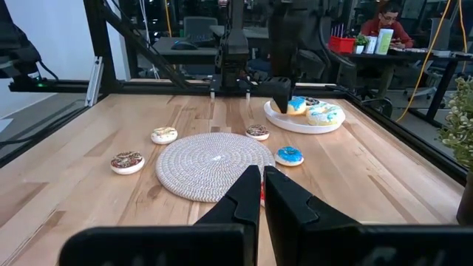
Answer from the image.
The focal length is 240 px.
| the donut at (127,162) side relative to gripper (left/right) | Left. |
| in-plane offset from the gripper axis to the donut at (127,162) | 0.189 m to the left and 0.118 m down. |
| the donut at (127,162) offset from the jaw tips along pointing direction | 0.237 m. |
